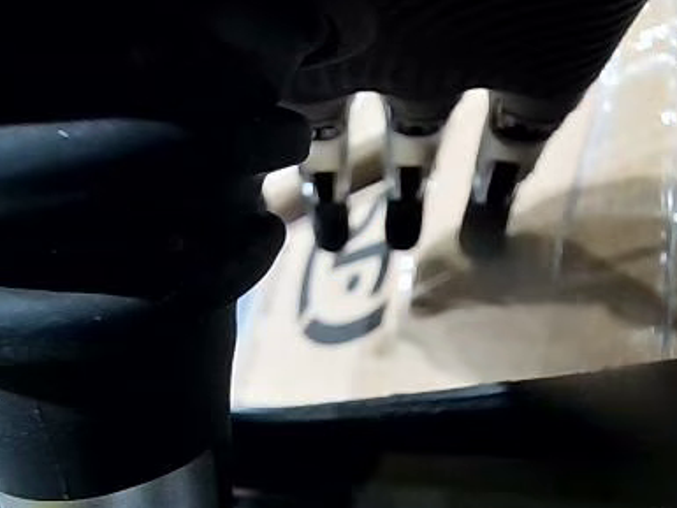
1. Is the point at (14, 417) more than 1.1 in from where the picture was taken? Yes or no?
yes
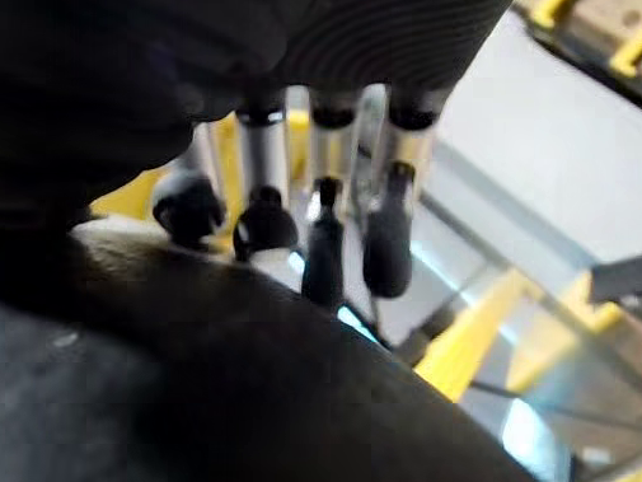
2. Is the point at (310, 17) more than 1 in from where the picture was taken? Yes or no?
yes
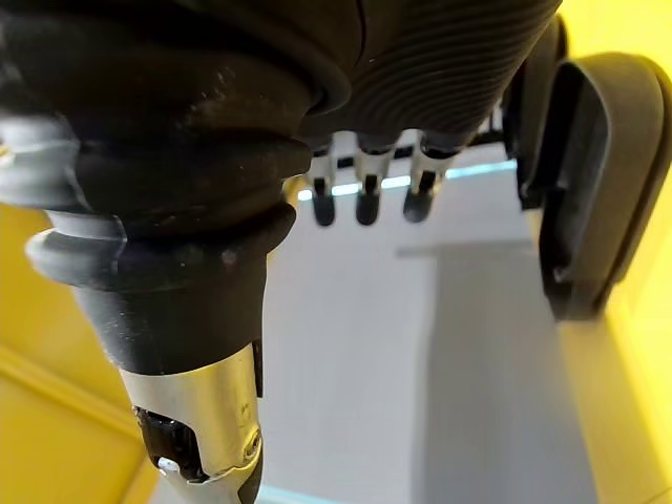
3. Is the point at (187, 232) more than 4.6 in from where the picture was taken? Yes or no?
no
